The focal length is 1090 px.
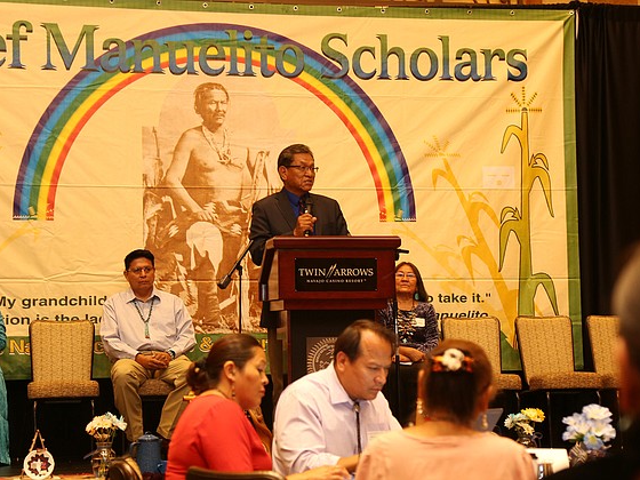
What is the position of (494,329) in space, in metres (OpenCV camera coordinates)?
(1.25, 0.64, 7.80)

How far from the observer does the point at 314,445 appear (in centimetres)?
362

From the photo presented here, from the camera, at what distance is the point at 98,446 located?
5682 mm

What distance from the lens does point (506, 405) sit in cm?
776

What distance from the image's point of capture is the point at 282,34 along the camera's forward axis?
8.10 meters

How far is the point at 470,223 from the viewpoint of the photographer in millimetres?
8174

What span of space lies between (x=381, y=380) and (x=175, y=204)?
14.5 feet

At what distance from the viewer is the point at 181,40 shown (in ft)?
26.3

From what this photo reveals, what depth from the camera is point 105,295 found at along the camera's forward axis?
25.5 feet

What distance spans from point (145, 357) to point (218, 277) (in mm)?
946

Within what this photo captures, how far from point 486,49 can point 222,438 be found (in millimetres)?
5763

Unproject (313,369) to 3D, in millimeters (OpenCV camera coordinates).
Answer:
(-28, 581, 4880)

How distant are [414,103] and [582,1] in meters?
1.66

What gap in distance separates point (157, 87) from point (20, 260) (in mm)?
1581

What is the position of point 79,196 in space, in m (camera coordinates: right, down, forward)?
(-1.71, -0.31, 7.78)

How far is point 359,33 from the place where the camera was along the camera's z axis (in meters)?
8.21

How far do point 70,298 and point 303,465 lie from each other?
179 inches

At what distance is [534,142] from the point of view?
8.28 meters
